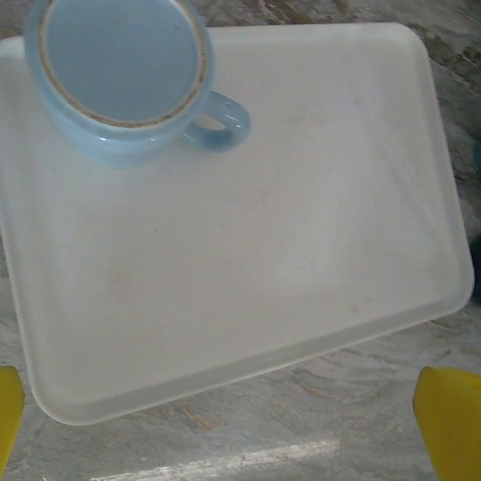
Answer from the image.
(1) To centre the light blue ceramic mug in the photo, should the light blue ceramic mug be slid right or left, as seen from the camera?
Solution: right
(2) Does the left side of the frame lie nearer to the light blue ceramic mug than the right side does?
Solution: yes
